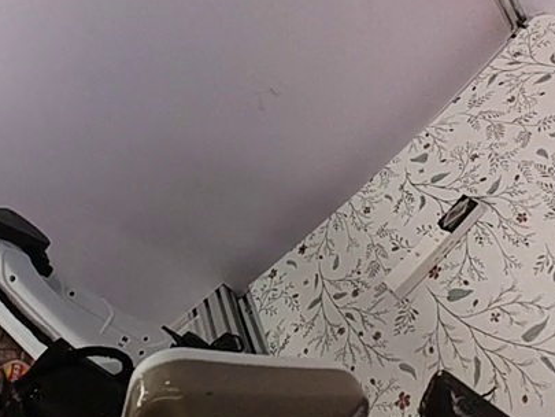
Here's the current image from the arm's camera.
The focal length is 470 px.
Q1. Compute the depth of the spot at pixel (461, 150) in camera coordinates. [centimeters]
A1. Maybe 64.8 centimeters.

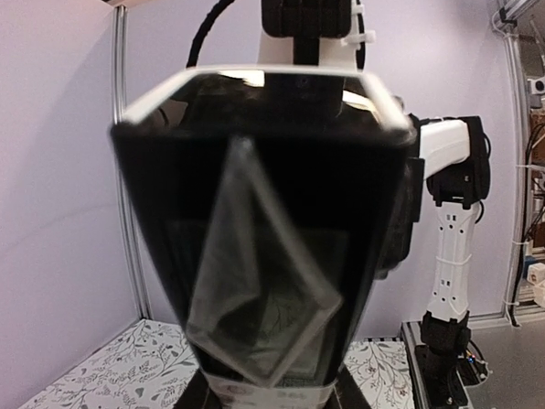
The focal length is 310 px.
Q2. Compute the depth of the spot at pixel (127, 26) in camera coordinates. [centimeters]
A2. Maybe 74.6 centimeters.

